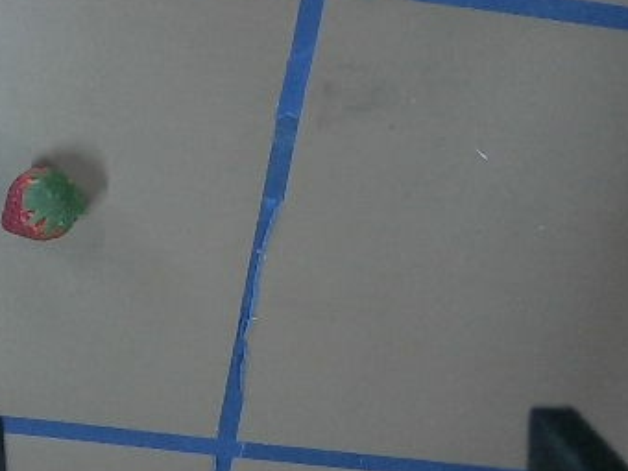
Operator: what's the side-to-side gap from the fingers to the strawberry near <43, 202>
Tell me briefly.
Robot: Best guess: 0.077m left.
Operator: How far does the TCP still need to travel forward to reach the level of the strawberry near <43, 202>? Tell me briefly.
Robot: Around 0.191m to go.
